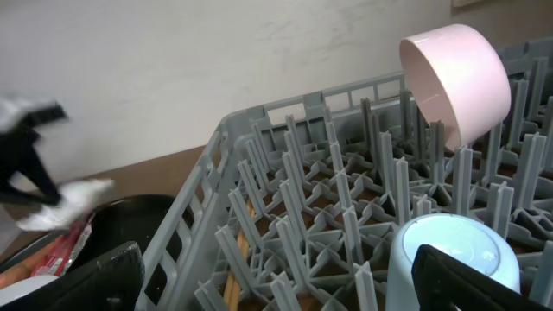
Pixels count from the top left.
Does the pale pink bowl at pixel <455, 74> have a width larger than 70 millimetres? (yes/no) Yes.
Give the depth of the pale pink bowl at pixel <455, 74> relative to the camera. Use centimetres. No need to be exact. About 22 centimetres.
